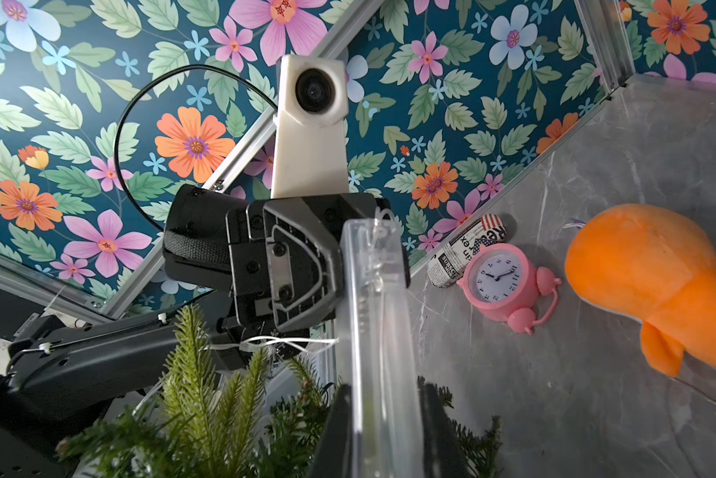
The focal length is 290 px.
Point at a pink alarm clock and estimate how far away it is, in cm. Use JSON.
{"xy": [501, 283], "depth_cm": 44.0}
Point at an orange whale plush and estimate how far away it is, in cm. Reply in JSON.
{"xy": [644, 266], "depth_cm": 27.3}
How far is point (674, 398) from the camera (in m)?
0.280
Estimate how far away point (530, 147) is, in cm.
60.4
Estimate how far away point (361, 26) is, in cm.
43.6
